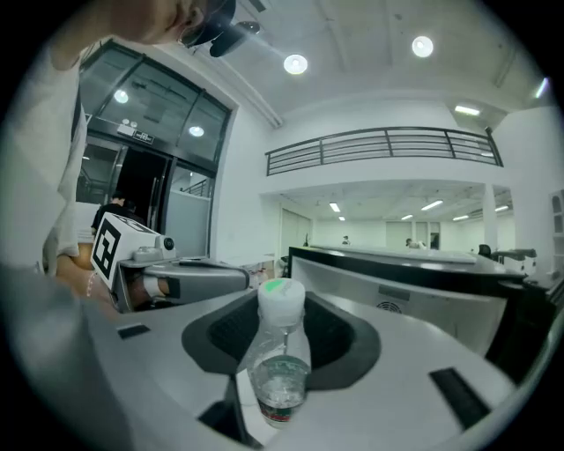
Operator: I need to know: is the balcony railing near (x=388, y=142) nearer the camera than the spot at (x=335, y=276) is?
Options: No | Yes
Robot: No
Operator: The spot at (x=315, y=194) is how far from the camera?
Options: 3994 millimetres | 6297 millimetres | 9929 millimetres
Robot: 3994 millimetres
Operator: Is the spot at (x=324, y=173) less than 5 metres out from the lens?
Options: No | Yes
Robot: Yes
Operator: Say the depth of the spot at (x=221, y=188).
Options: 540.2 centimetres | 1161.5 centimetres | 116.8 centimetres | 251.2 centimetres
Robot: 251.2 centimetres
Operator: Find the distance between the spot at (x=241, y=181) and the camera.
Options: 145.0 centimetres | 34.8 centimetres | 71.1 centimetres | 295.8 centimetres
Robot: 295.8 centimetres
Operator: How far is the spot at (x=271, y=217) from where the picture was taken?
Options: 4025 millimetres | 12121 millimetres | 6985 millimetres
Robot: 4025 millimetres
